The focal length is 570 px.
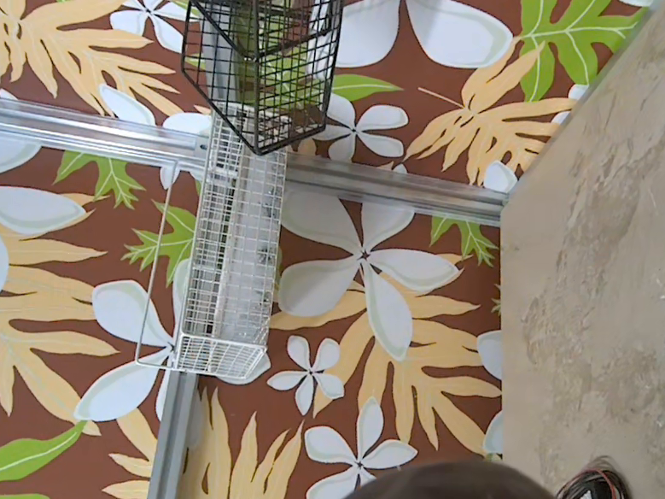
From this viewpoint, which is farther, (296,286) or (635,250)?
(296,286)

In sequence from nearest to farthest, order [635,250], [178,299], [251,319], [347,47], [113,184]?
[635,250] < [251,319] < [347,47] < [178,299] < [113,184]

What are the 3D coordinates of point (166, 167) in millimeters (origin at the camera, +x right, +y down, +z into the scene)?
(-216, -97, 833)

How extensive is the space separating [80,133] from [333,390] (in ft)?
1.473

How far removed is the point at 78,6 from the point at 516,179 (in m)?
0.563

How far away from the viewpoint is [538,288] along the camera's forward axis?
65.4 centimetres

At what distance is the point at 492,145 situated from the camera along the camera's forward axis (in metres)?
0.762

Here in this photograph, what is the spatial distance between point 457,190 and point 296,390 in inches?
14.05

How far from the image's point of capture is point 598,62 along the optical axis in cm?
61.5

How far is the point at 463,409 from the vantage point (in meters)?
0.754

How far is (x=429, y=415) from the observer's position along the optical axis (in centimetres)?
74.6

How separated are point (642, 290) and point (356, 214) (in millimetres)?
463

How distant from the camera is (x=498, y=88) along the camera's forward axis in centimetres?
67.3

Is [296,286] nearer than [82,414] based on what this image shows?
No

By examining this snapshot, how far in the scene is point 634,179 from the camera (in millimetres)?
484

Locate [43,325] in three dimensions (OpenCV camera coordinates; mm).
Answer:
(-336, 88, 736)

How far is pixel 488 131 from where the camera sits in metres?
0.740

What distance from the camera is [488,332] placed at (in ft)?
2.633

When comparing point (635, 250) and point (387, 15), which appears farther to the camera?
point (387, 15)

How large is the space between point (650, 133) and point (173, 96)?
0.545 meters

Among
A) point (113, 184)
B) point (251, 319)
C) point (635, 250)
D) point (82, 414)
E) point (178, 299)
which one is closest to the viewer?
point (635, 250)

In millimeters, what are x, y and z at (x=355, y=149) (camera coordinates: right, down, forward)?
(38, -124, 812)

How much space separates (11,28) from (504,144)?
575mm
